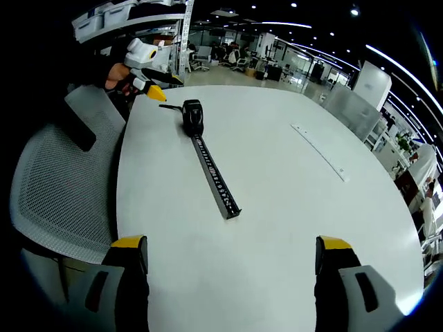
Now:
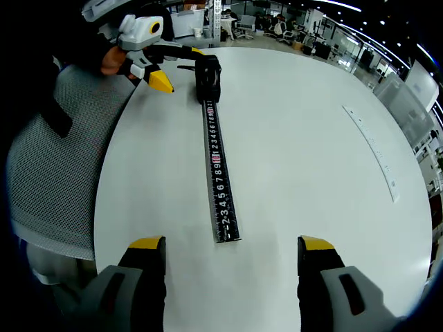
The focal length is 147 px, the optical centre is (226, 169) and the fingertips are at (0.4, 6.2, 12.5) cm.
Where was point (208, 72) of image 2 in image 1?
[196, 114]
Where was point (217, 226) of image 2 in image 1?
[224, 207]
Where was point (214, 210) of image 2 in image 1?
[220, 199]
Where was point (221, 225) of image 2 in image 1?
[226, 206]
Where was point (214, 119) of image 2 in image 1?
[203, 146]
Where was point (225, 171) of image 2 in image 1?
[220, 177]
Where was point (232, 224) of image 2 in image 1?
[233, 204]
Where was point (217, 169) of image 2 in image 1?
[214, 176]
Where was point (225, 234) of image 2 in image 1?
[230, 211]
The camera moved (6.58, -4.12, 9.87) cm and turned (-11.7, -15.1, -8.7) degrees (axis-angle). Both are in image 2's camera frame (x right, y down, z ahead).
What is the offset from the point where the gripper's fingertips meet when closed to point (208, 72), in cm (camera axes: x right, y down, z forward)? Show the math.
Same point in image 1: (196, 114)
Lens distortion: large, but it mostly cancels out here
With the camera's turn undone = (196, 114) rotated by (11.7, 15.1, 8.7) degrees = (246, 76)
Parallax in x = 246 − 208 = 38 px
Pixels from centre = 246 − 226 = 20 px
Depth = (focal length × move right − pixels from centre × move ahead) ÷ parallax = (147 × 6.58 − 20 × 9.87) ÷ 38 = (967.26 − 197.4) ÷ 38 = 769.86 ÷ 38 = 20.3 cm
Right of the camera ≈ -3.0 cm
Down from the camera ≈ -15.9 cm
Offset = (right, down, depth) − fingertips = (-3.0, -15.9, 20.3) − (0.4, 6.2, 12.5) = (-3.4, -22.1, 7.8) cm
Between the fingers? no
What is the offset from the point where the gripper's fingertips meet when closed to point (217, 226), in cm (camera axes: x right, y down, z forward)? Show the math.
Same point in image 1: (224, 207)
Lens distortion: small
With the camera's turn undone = (224, 207) rotated by (11.7, 15.1, 8.7) degrees = (259, 179)
Parallax in y = 179 − 226 = -47 px
Pixels from centre = 179 − 169 = 10 px
Depth = (focal length × move down − pixels from centre × move ahead) ÷ parallax = (147 × (-4.12) − 10 × 9.87) ÷ (-47) = (-605.64 − 98.7) ÷ (-47) = -704.34 ÷ (-47) = 15.0 cm
Right of the camera ≈ -1.1 cm
Down from the camera ≈ 6.2 cm
Offset = (right, down, depth) − fingertips = (-1.1, 6.2, 15.0) − (0.4, 6.2, 12.5) = (-1.5, 0.0, 2.5) cm
Between the fingers? no
